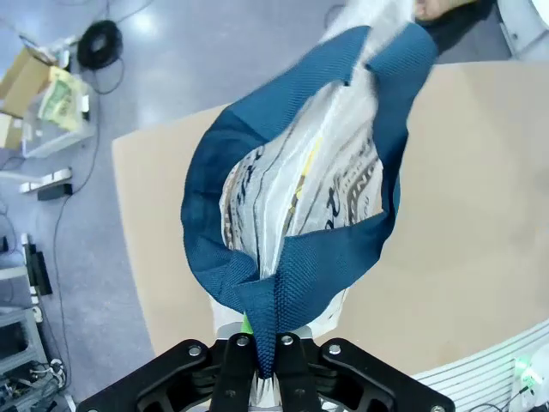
- range to the spot at (269,242) (millimeters): 121
- range to the spot at (482,317) (millimeters): 523
- the spot at (177,188) z-depth (millimeters): 563
- dist the spot at (43,246) to the spot at (177,188) (millimeters): 1703
- estimated depth of the spot at (417,190) (millimeters): 527
- distance from camera to the spot at (100,83) (millimeters): 1503
